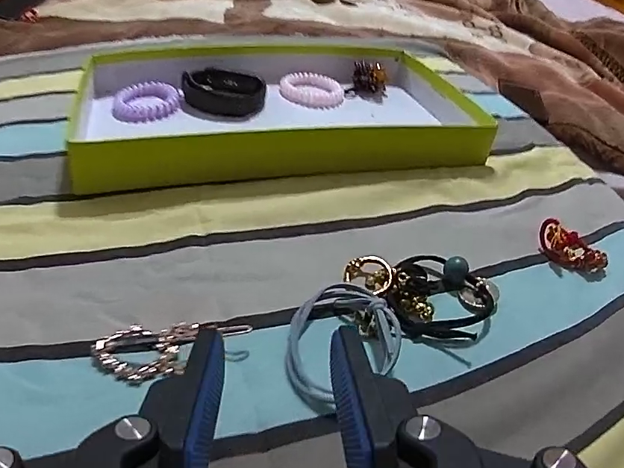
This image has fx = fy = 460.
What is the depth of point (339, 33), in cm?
73.5
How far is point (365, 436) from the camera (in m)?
0.078
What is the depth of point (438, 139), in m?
0.279
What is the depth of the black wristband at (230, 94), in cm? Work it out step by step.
Physical span ≈ 6.1 cm
Opposite edges: (182, 85), (263, 101)
Span in the image = √((263 − 182)² + (101 − 85)²) = 83 px
Distance = focal length × physical span ÷ span in the image = 460 × 6.1 ÷ 83 = 33.8 cm
